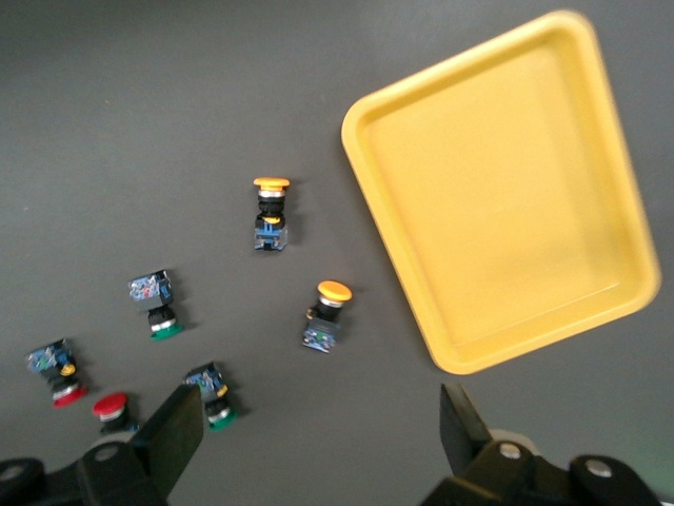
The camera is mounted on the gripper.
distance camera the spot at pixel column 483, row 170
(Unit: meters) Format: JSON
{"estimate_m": 0.453}
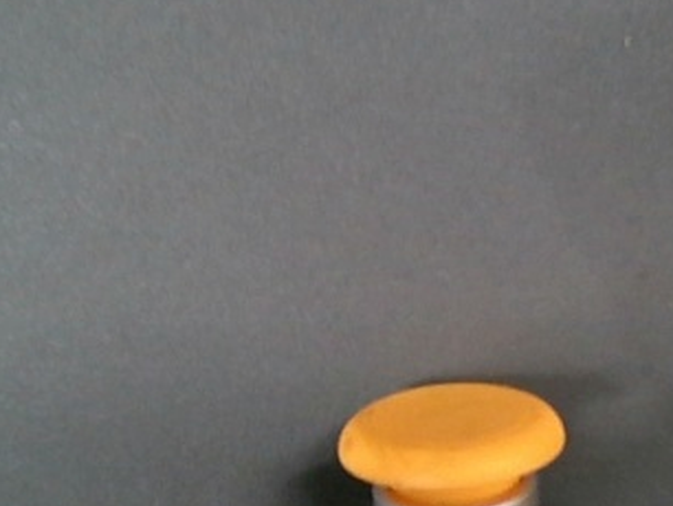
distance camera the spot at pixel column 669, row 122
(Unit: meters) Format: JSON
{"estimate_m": 0.152}
